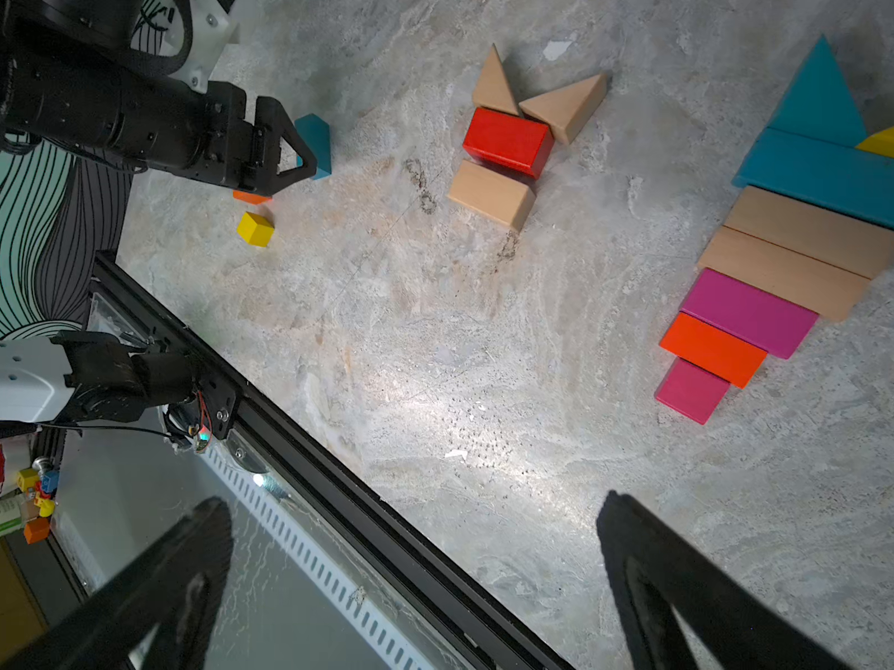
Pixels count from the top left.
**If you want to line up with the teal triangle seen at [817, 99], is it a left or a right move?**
Right!

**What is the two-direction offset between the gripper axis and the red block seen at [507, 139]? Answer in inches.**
Move the gripper 2.8 inches right and 3.2 inches up.

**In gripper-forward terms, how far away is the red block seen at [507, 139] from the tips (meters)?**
Approx. 0.253 meters.

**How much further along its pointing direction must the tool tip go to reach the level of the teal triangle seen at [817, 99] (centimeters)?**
About 17.8 centimeters, forward only.

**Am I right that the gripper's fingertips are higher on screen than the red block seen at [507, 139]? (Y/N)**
N.

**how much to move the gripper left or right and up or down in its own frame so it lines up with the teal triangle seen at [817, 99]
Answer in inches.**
You'd move 8.8 inches right and 4.0 inches up.

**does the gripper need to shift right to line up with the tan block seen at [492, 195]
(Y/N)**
Y

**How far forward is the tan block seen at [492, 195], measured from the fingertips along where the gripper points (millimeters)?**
About 238 millimeters along the axis.

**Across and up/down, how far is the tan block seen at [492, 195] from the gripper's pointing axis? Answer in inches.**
You'd move 2.4 inches right and 1.8 inches up.

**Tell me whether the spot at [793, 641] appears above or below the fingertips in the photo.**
In the photo, the spot at [793, 641] is below the fingertips.

